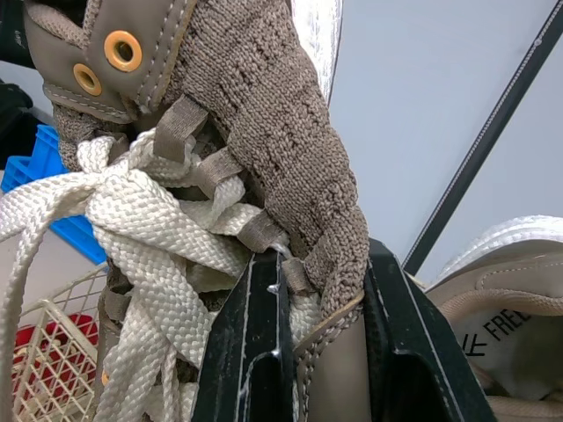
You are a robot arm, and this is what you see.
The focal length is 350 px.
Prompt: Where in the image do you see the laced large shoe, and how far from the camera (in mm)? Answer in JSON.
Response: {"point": [281, 149], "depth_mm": 79}

